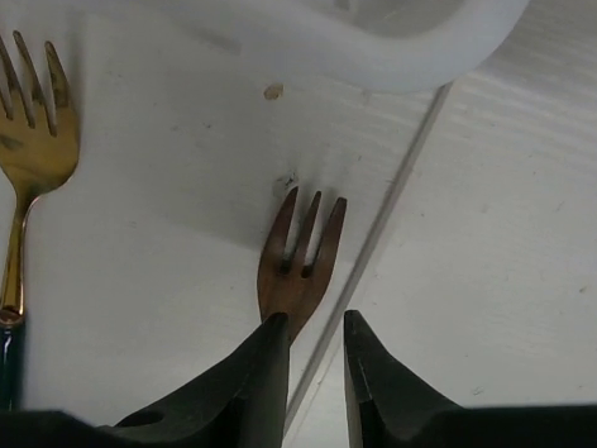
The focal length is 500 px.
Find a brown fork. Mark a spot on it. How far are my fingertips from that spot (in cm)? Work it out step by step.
Where the fingertips would meet: at (316, 322), depth ≈ 14.9 cm
Brown fork: at (294, 285), depth ≈ 16.7 cm
Forward = object depth - fingertip depth = 16.7 - 14.9 = 1.8 cm
Right of the fingertips ≈ -0.8 cm
Down from the fingertips ≈ -1.0 cm
Straight-line distance = sqrt(forward^2 + right^2 + down^2) = sqrt(1.8^2 + (-0.8)^2 + (-1.0)^2) = 2.2 cm
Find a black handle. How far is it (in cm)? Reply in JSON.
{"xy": [6, 346], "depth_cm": 18.1}
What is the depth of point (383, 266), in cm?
16.7
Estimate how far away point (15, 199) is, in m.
0.150
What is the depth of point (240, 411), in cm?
7.7
